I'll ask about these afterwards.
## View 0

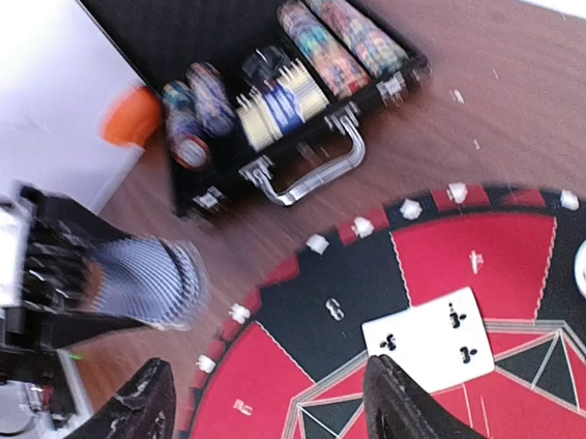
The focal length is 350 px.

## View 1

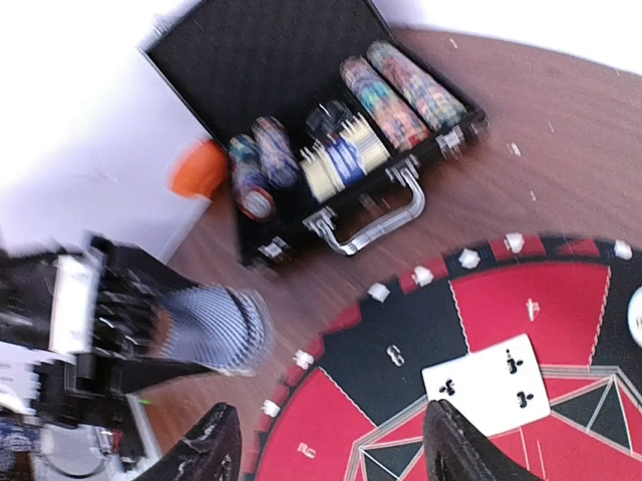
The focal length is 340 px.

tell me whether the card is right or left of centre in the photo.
Right
